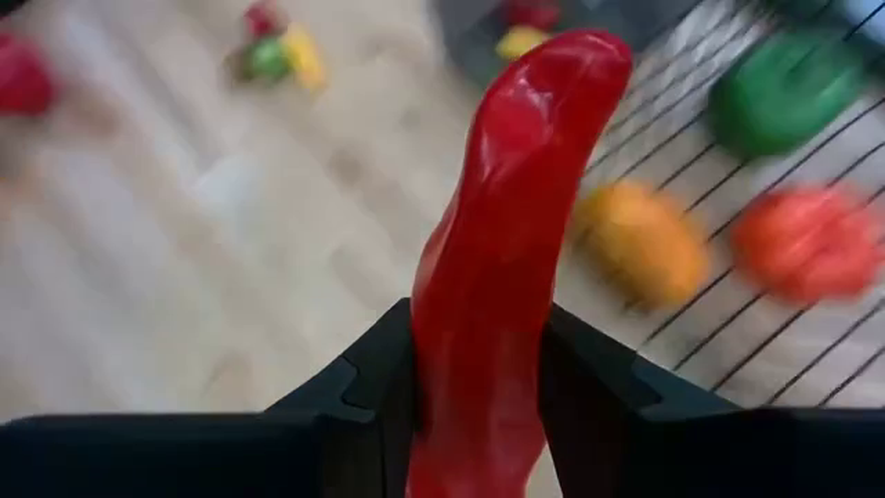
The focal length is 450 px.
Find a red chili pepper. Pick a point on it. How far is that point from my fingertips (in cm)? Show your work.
Where the fingertips would meet: at (483, 322), depth ≈ 10.9 cm
Red chili pepper: at (25, 85), depth ≈ 36.7 cm
Forward = object depth - fingertip depth = 36.7 - 10.9 = 25.8 cm
Right of the fingertips ≈ -35.1 cm
Down from the fingertips ≈ -15.1 cm
Distance = sqrt(forward^2 + right^2 + down^2) = sqrt(25.8^2 + (-35.1)^2 + (-15.1)^2) = 46.1 cm
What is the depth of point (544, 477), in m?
0.293
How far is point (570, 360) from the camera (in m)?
0.079
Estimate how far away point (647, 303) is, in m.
0.285
